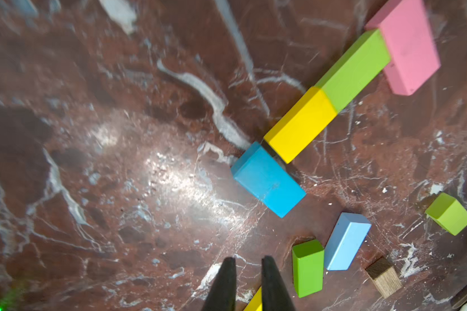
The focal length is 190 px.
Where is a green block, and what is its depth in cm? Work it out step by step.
Pixel: (365, 58)
Edges: (342, 55), (369, 82)
Apparent span = sqrt((369 - 342)**2 + (82 - 55)**2) = 38 px
Real span ~ 2.7 cm
Depth = focal length * real span / apparent span = 190 * 2.7 / 38 = 13.5 cm
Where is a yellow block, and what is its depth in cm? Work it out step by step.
Pixel: (313, 112)
Edges: (275, 151), (327, 97)
Apparent span = sqrt((327 - 275)**2 + (151 - 97)**2) = 75 px
Real span ~ 5.0 cm
Depth = focal length * real span / apparent span = 190 * 5.0 / 75 = 12.7 cm
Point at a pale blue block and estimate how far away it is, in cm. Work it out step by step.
Pixel: (352, 227)
Edges: (330, 270), (358, 214)
Apparent span = sqrt((358 - 330)**2 + (270 - 214)**2) = 63 px
Real span ~ 6.4 cm
Depth = focal length * real span / apparent span = 190 * 6.4 / 63 = 19.3 cm
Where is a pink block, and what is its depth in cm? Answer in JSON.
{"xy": [401, 21], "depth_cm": 12.3}
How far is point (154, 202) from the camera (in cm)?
14.4
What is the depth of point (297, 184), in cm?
15.2
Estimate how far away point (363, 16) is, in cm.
13.1
